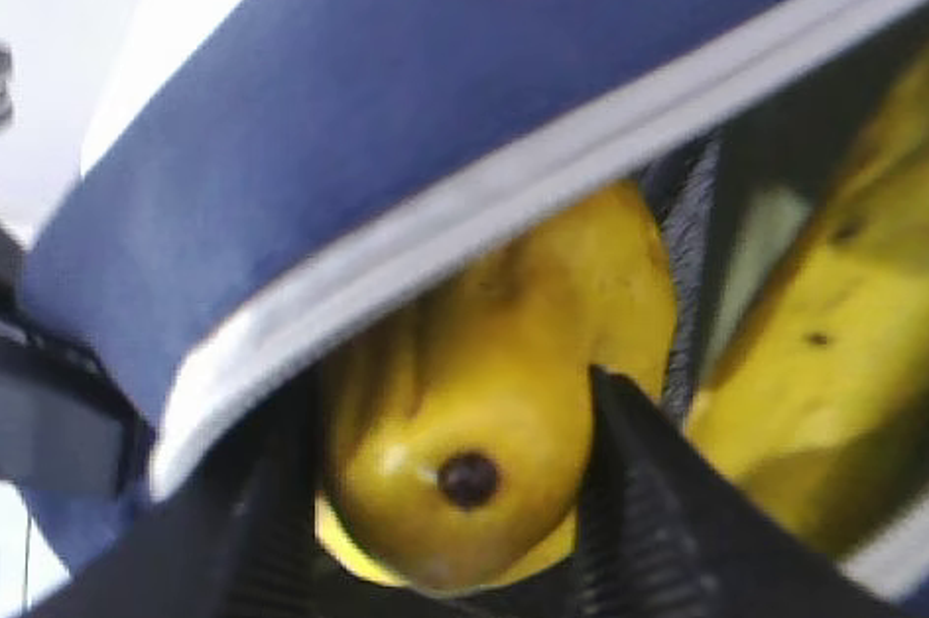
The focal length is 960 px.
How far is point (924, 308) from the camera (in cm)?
14.7
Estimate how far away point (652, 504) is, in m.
0.09
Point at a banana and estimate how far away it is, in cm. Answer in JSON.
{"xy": [459, 406], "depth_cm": 9.6}
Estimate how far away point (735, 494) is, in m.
0.09
